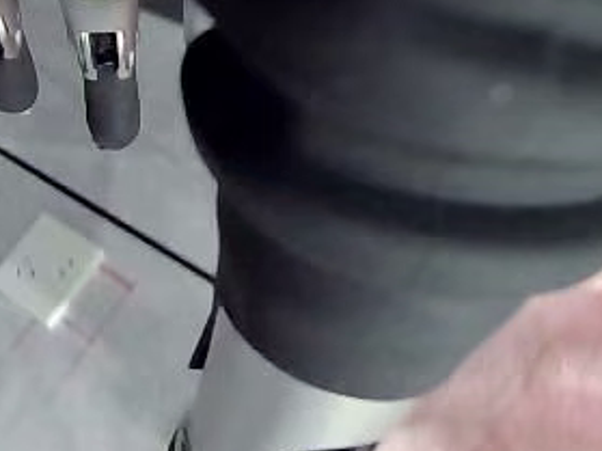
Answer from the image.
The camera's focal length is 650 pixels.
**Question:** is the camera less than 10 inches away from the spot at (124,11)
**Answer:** yes

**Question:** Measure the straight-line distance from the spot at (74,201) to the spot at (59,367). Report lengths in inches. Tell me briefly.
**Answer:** 6 inches or so.

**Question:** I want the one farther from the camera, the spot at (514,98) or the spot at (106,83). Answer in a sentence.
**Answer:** The spot at (106,83) is deeper.

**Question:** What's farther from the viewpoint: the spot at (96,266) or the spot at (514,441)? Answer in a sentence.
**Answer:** The farther one is the spot at (96,266).

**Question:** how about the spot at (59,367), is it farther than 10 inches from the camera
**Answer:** yes

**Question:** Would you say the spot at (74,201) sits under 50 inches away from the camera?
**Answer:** yes

